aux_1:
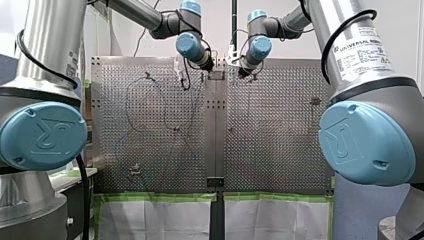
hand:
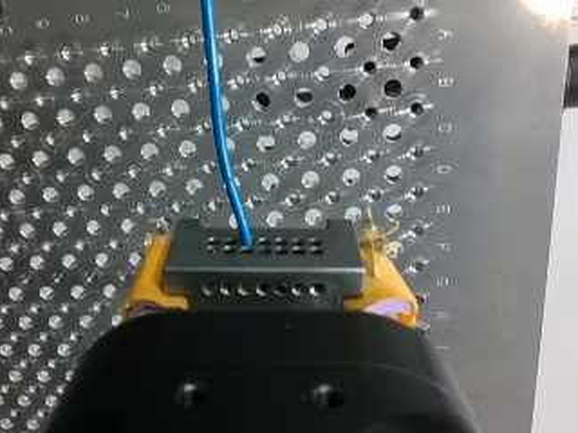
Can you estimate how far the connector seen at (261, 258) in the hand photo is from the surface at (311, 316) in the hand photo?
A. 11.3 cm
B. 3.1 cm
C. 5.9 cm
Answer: B. 3.1 cm
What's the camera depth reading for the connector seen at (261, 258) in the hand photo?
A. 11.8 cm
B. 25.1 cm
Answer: A. 11.8 cm
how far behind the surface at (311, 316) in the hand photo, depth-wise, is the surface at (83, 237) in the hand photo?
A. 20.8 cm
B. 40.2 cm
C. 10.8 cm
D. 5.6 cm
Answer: A. 20.8 cm
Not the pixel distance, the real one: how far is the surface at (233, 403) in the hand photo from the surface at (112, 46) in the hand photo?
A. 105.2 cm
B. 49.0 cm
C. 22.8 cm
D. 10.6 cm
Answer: C. 22.8 cm
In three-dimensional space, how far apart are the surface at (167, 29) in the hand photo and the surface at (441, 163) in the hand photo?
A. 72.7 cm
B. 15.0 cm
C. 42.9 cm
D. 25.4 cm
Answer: B. 15.0 cm
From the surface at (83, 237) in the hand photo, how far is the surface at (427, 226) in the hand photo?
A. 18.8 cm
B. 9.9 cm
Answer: A. 18.8 cm
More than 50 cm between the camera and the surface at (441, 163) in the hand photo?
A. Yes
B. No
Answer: B. No
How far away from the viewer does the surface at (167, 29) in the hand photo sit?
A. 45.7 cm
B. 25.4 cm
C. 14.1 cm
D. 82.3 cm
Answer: B. 25.4 cm
